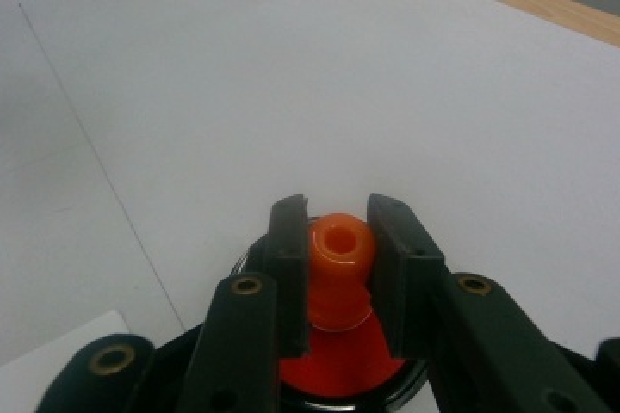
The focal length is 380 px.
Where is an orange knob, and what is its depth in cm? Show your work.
Pixel: (341, 236)
Edges: (340, 329), (343, 214)
Apparent span = √((343 - 340)² + (329 - 214)²) = 115 px
Physical span ≈ 2.9 cm
Depth = focal length · physical span / apparent span = 380 · 2.9 / 115 = 9.6 cm
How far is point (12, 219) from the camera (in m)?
0.155
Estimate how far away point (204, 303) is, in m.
0.131
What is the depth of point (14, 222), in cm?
15.4
